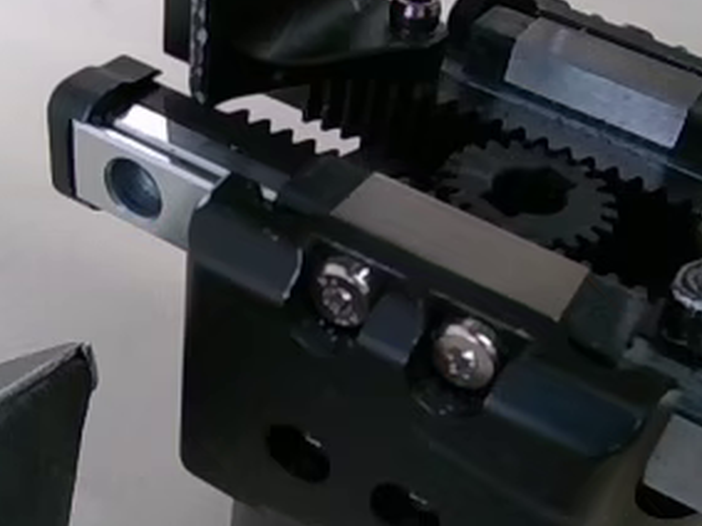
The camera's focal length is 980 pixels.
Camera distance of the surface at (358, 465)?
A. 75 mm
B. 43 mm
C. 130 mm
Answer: A
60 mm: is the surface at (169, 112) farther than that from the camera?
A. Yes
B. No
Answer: A
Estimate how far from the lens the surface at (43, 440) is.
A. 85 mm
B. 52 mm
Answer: A
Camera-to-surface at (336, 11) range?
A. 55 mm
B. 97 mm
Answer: B
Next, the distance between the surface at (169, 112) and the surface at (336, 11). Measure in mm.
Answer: 19 mm
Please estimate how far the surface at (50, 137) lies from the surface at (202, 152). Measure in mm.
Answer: 15 mm
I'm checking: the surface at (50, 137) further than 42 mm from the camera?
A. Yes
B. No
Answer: A
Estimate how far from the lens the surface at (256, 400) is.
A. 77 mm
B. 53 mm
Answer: A
